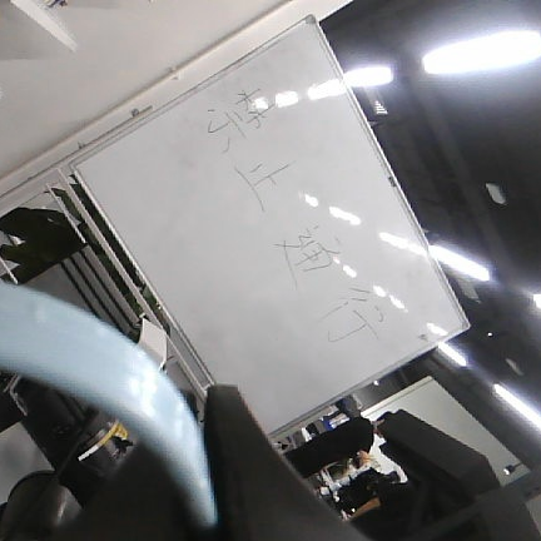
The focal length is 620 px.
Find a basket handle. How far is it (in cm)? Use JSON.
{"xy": [6, 331], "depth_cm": 7.0}
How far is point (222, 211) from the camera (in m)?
2.031
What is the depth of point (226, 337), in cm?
212.5
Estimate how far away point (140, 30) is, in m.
2.162
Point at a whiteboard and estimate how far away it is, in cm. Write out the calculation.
Pixel: (256, 226)
Opposite edges: (191, 92), (371, 379)
Size in pixels = sqrt((371 - 191)^2 + (379 - 92)^2) = 339 px
Real size ≈ 116.0 cm
Depth = focal length * real size / size in pixels = 620 * 116.0 / 339 = 212.2 cm
